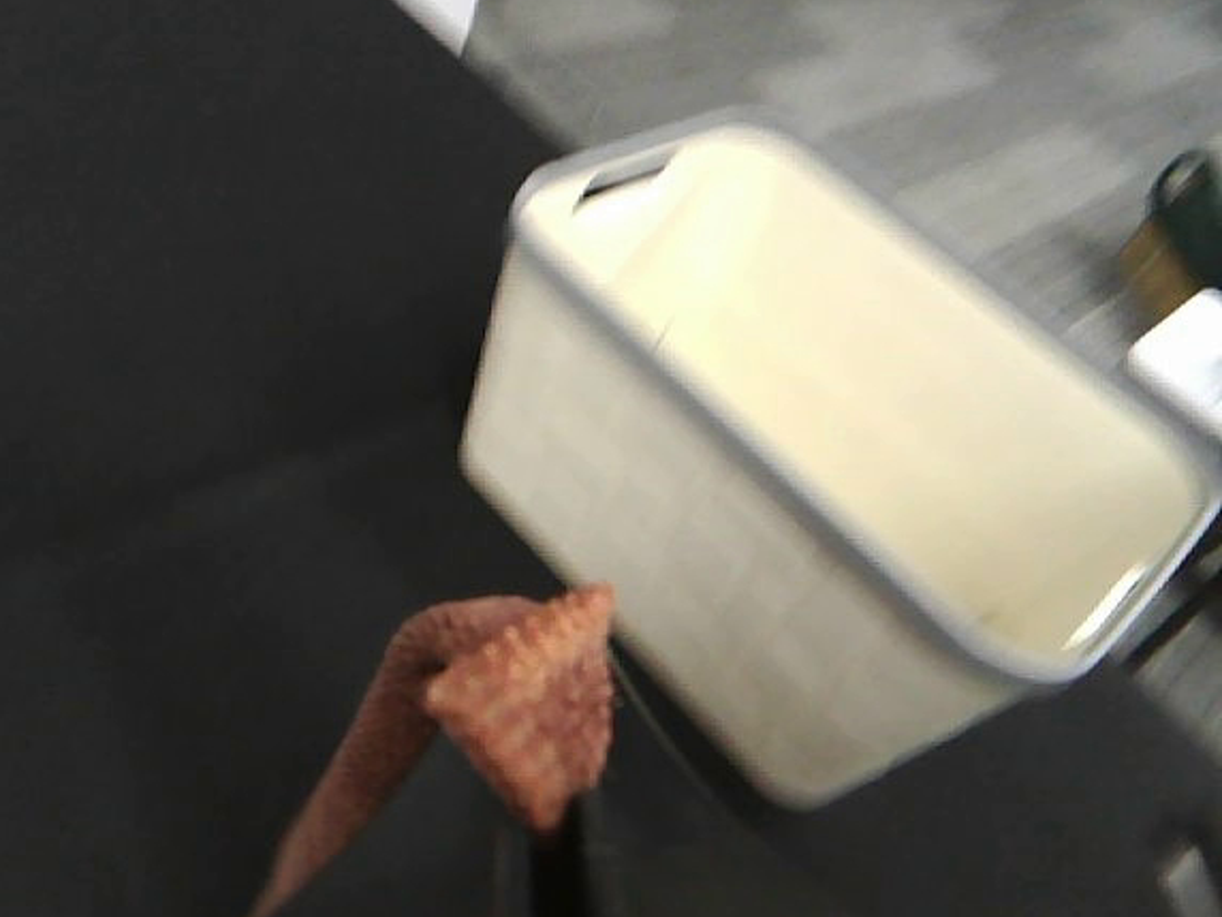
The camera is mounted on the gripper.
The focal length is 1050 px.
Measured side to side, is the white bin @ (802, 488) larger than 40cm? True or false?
False

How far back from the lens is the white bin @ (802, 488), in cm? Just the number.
47.1

